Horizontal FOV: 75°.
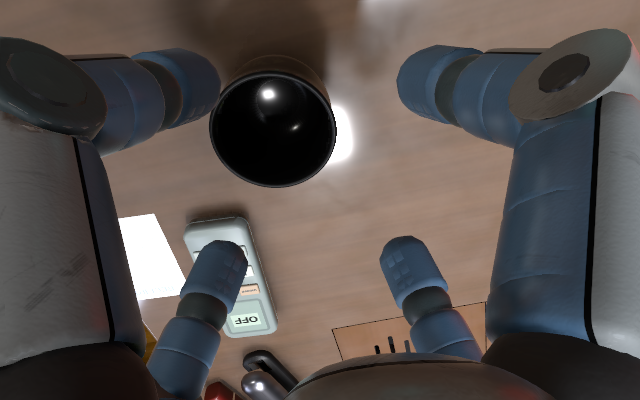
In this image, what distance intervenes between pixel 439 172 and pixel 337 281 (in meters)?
0.121

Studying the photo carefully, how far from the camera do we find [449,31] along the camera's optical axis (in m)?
0.228

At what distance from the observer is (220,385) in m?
0.405

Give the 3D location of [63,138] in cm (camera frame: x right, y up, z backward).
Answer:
(-4.0, 1.0, -6.6)

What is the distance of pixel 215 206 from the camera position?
29.1 centimetres

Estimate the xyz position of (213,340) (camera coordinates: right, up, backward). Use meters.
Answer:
(-0.038, -0.050, -0.150)

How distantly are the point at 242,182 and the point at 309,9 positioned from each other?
0.117 m

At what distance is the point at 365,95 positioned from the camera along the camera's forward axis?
9.75 inches

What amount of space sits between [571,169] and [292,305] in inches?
12.26

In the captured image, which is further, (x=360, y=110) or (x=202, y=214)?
(x=202, y=214)

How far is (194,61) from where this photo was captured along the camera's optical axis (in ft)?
0.395

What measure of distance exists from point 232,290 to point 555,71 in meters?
0.131

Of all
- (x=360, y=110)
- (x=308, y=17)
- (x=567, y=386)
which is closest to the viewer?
(x=567, y=386)

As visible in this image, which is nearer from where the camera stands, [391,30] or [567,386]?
[567,386]

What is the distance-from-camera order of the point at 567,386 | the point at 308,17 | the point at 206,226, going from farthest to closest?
1. the point at 206,226
2. the point at 308,17
3. the point at 567,386

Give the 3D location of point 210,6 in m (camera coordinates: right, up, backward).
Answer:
(-0.057, 0.101, -0.217)

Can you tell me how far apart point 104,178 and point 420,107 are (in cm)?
8.8

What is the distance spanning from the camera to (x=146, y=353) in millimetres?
1375

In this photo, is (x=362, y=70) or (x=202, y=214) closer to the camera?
(x=362, y=70)

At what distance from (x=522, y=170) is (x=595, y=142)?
11 millimetres

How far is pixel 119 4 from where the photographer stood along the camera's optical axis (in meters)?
0.215

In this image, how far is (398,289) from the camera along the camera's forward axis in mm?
163

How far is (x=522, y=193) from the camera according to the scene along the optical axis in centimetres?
6.5
